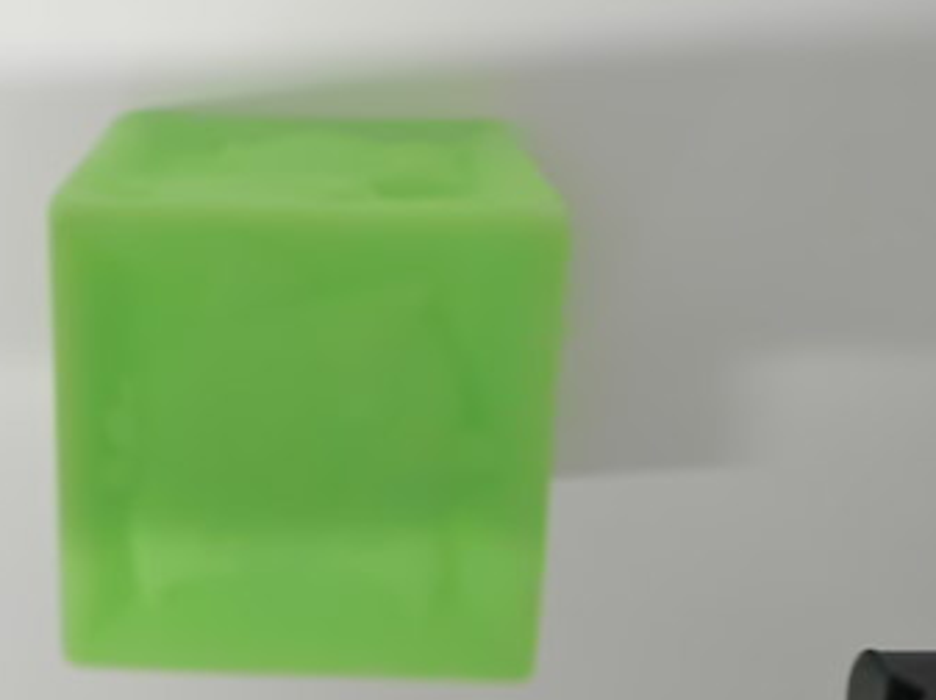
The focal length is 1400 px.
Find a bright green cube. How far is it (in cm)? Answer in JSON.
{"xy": [309, 312], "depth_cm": 14.9}
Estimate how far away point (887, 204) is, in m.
0.190
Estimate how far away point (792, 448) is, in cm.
20.0
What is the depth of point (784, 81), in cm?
18.5
